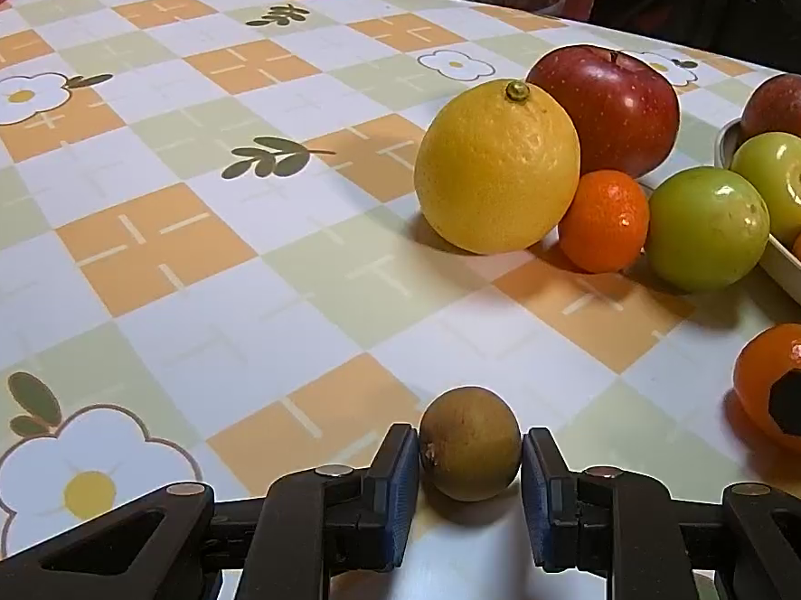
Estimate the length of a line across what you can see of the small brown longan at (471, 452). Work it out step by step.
Physical size ≈ 2.7 cm
Edges: (465, 387), (476, 501)
Apparent size = √((476 − 465)² + (501 − 387)²) = 115 px
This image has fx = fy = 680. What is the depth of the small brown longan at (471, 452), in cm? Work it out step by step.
Distance from the camera = focal length × physical size ÷ apparent size = 680 × 2.7 ÷ 115 = 16.0 cm
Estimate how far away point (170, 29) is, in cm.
35.3
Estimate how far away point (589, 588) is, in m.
0.15
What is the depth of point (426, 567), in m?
0.15
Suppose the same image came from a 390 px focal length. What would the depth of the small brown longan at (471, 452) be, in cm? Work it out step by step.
Distance from the camera = focal length × physical size ÷ apparent size = 390 × 2.7 ÷ 115 = 9.2 cm
